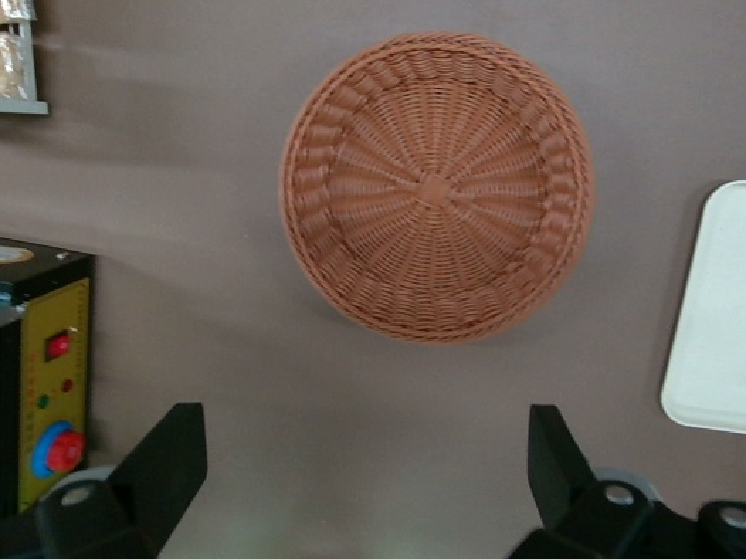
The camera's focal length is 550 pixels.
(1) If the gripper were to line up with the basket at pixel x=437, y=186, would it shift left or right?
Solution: right
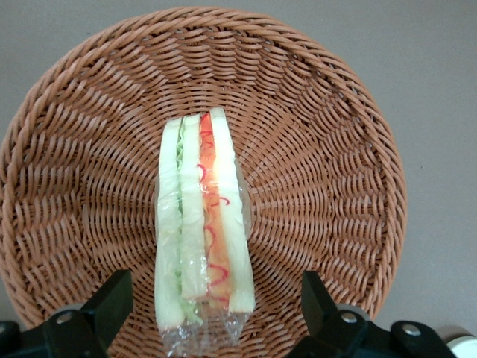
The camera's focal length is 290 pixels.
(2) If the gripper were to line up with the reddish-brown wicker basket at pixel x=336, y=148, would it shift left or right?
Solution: right
